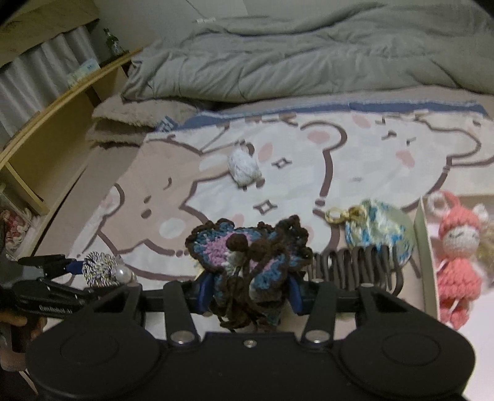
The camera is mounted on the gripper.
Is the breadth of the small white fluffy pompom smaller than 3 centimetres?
No

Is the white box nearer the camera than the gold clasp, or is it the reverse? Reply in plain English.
Closer: the white box

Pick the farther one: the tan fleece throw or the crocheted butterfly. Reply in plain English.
My answer is the tan fleece throw.

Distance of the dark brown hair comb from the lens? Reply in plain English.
19.9 centimetres.

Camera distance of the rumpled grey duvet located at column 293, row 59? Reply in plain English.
I'd say 56.7 centimetres.

